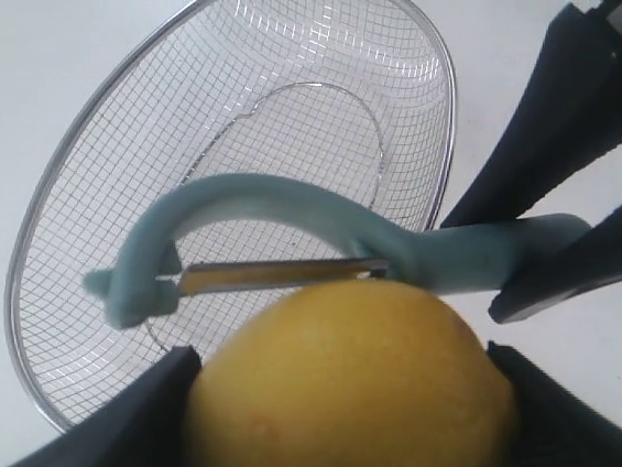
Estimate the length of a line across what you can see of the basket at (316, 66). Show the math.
Real size: about 27.8 cm
Opposite edges: (5, 290), (441, 39)
Size in pixels = sqrt((441 - 5)^2 + (290 - 39)^2) = 503 px
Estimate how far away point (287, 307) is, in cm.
10.1
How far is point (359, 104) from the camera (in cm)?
37.3
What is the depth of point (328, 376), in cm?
8.6
